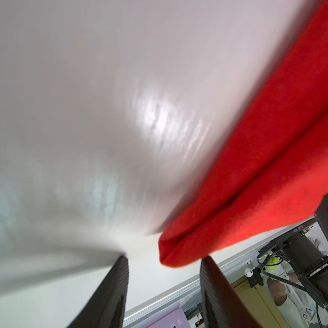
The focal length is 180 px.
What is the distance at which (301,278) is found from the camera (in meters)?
0.397

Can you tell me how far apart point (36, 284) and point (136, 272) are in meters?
0.062

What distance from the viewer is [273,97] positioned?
0.053 metres

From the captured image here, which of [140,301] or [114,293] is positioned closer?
[114,293]

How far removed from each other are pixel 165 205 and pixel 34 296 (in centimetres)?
7.5

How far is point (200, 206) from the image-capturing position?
8.0cm

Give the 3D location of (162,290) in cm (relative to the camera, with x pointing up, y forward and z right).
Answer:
(-14.0, 21.8, -0.2)

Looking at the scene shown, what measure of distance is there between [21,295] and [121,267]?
0.145ft

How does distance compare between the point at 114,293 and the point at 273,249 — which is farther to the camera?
the point at 273,249

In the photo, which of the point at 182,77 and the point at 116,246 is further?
the point at 116,246

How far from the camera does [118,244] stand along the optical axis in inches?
3.36

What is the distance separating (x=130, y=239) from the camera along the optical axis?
0.287ft

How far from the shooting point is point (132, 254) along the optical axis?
10.0 centimetres

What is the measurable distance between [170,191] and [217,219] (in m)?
0.026

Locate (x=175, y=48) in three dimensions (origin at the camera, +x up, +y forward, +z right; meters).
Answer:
(0.021, 0.035, 0.002)

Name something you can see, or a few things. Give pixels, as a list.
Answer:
- t-shirt (290, 142)

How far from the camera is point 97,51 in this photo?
3.1 cm

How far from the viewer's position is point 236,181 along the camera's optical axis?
0.237 feet
